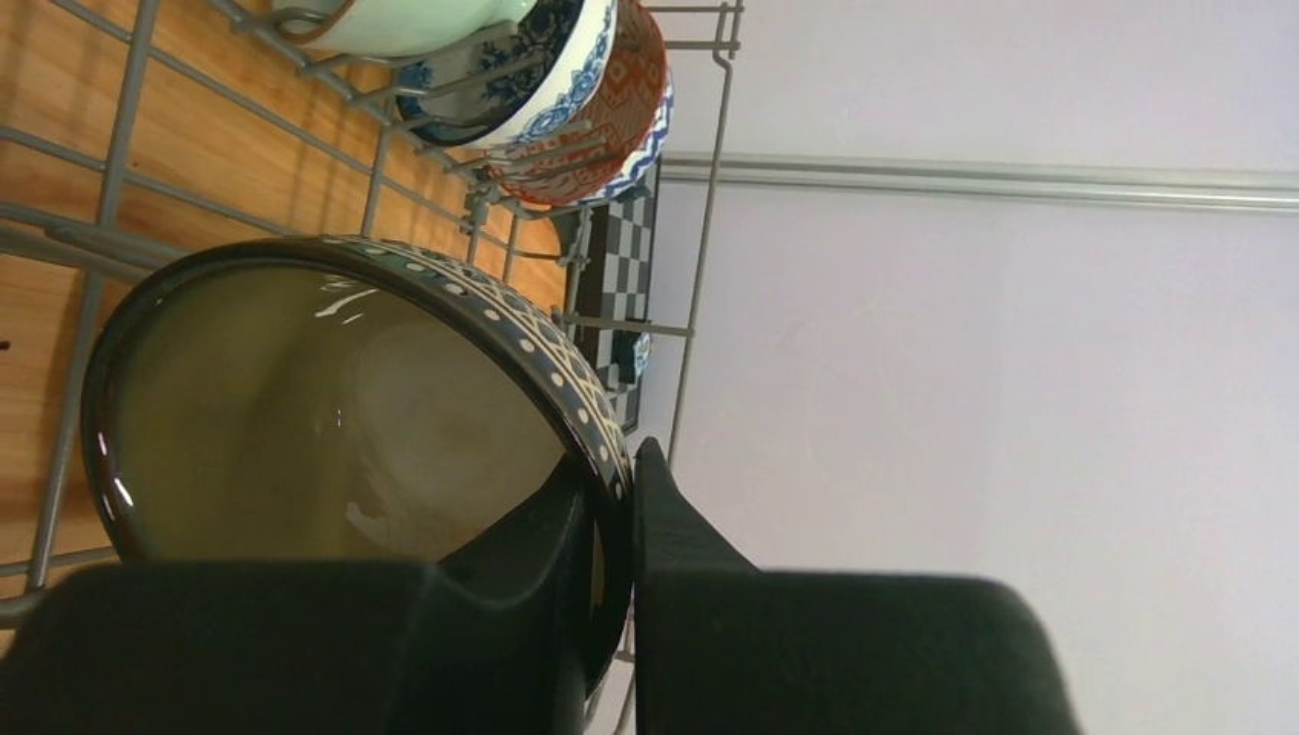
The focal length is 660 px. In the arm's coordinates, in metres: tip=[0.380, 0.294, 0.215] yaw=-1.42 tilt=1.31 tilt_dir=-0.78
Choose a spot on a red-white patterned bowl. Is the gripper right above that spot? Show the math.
Red-white patterned bowl: at (552, 182)
Going straight down, the gripper lands at: (482, 433)
Error right in the picture ≈ 0.246 m
Error up in the picture ≈ 0.063 m
Picture right, in the arm's axes = (cos(yaw), sin(yaw)) = (cos(-1.42), sin(-1.42)) = (0.150, -0.989)
Picture up, in the arm's axes = (-sin(yaw), cos(yaw)) = (0.989, 0.150)
Move = error right × picture right + error up × picture up = 0.246 × (0.150, -0.989) + 0.063 × (0.989, 0.150) = (0.099, -0.234) m
Goal = tip + move = (0.380, 0.294) + (0.099, -0.234) = (0.479, 0.060) m
Length of the move = √(0.099² + (-0.234)²) = 0.254 m
Lined up (within 0.02 m)? 0.254 ≥ 0.02, so no
